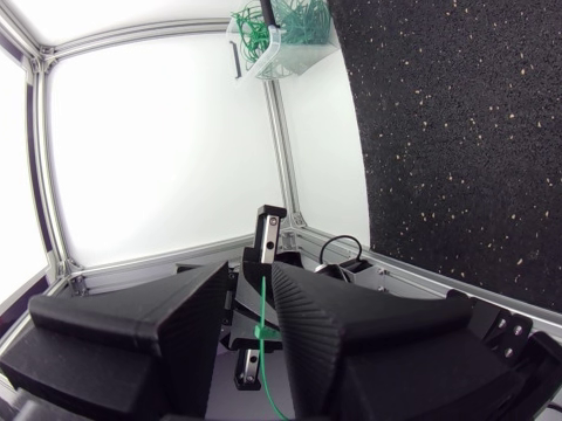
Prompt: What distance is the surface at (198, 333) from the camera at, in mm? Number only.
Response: 65

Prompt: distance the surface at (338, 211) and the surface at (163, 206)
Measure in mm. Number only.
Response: 493

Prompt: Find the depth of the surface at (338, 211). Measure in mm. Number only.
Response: 656

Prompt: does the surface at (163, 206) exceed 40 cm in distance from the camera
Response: Yes.

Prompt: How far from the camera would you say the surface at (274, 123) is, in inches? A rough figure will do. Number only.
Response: 32

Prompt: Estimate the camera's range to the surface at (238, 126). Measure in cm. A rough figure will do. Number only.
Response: 79

